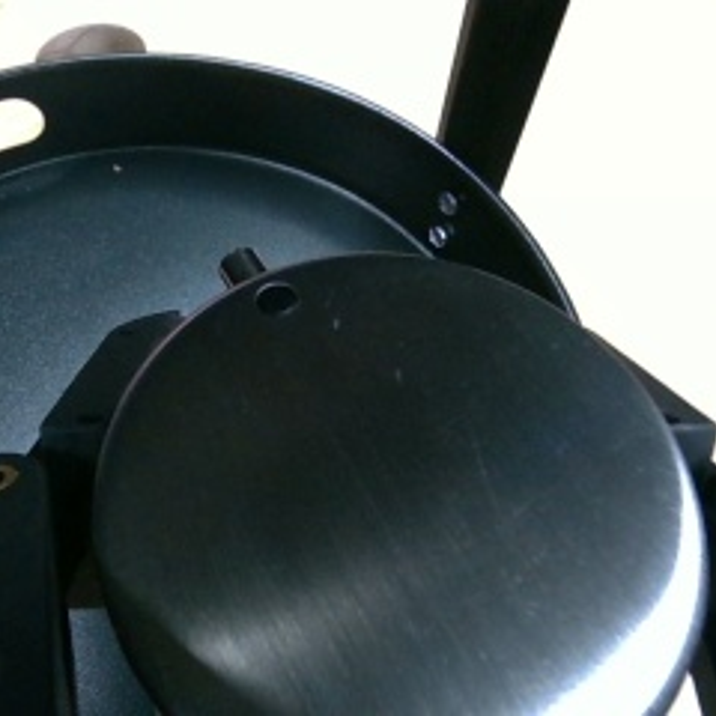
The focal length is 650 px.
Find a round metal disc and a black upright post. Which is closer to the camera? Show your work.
Round metal disc: pixel (392, 493), depth ≈ 6.9 cm
Black upright post: pixel (493, 76), depth ≈ 16.0 cm
Compare the depths: 6.9 < 16.0
Closer: round metal disc
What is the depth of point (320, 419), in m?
0.075
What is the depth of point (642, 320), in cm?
20.9
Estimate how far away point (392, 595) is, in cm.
6.2
